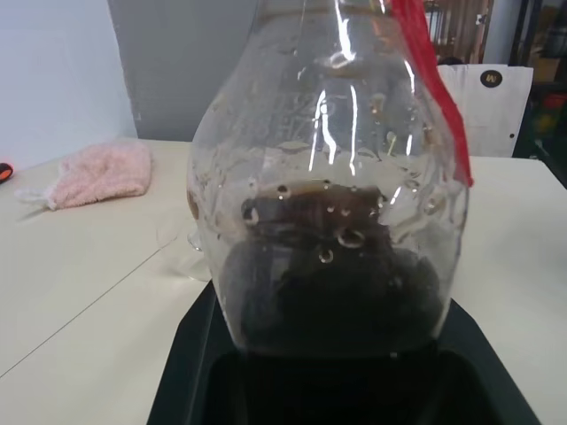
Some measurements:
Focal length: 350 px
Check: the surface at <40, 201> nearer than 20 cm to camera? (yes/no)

no

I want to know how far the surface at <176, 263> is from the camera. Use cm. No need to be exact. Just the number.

31

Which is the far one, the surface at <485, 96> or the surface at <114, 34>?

surface at <485, 96>

